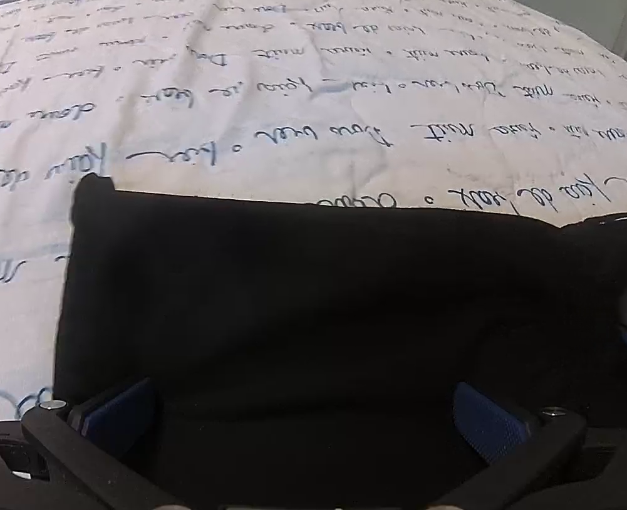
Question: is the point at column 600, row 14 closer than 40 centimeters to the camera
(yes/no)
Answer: No

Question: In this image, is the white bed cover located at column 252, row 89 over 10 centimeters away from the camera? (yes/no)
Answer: Yes

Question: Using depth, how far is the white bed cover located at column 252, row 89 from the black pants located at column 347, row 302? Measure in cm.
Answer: 18.9 centimeters

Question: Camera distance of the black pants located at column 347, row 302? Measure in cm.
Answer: 15.6 centimeters

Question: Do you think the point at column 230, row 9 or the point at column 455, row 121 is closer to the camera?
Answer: The point at column 455, row 121

